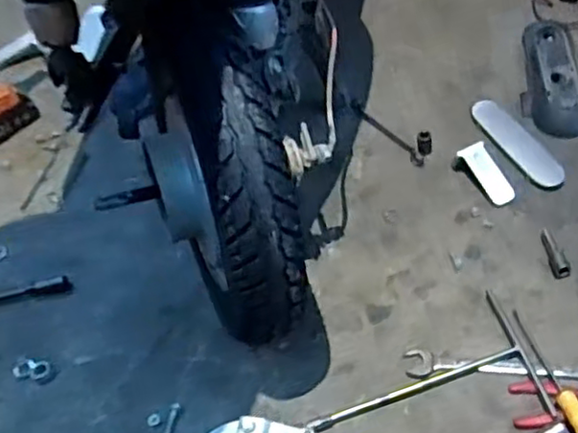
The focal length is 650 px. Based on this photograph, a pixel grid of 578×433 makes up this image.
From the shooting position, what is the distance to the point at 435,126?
3.676ft

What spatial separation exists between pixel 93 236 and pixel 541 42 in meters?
0.87

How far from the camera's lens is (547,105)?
107.7 cm

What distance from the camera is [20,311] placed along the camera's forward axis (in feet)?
3.33

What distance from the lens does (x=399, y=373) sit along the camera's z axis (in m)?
0.84

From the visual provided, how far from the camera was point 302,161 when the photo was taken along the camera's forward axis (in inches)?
32.88

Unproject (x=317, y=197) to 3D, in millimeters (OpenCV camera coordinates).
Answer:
(53, -29, 1070)

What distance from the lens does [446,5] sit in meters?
1.38

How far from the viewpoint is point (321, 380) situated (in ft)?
2.85

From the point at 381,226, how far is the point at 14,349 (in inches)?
21.66

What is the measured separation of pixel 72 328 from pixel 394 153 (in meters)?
0.56

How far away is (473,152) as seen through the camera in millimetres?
1021

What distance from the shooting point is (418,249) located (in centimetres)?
98.5

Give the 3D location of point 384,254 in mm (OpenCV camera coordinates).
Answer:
(145, 57, 949)

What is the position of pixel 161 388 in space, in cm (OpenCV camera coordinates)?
(-16.3, 23.5, 93.1)

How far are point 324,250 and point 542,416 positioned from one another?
0.41 meters
